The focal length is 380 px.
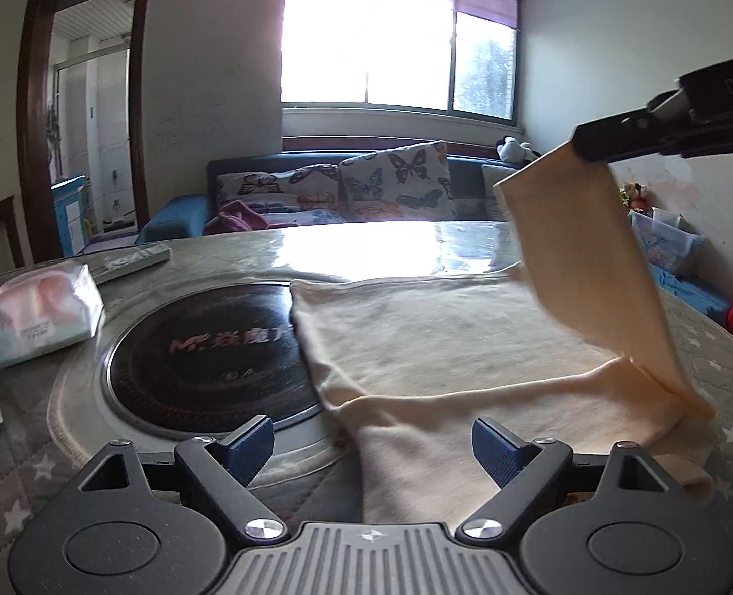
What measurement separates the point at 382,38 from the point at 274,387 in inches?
118.30

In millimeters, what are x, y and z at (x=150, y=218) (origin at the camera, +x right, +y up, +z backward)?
(-1198, 463, -1813)

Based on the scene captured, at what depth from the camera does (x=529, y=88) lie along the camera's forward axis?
2685 millimetres

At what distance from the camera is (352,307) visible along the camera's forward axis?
0.359 m

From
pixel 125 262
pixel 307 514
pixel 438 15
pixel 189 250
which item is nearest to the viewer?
pixel 307 514

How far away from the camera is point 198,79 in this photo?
160.5 centimetres

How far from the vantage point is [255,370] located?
271mm

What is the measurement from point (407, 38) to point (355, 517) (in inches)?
125.01

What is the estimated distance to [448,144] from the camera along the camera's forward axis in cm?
251.1

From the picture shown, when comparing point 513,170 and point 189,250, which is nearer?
point 189,250

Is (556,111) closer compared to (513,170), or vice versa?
(513,170)

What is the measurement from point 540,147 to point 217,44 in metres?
2.525

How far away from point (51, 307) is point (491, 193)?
225.5 centimetres

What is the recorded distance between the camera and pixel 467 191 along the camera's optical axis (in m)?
2.146

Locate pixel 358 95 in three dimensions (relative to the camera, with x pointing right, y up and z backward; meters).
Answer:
(-0.069, 1.547, -2.572)

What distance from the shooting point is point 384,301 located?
14.41 inches

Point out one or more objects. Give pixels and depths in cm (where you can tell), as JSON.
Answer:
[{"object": "wide window", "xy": [397, 47]}, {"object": "dark cooktop", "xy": [205, 349], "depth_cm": 29.2}, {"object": "remote", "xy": [130, 261], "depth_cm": 43.9}, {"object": "cream garment", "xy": [447, 339], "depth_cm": 30.2}]

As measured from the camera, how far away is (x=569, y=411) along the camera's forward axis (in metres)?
0.215
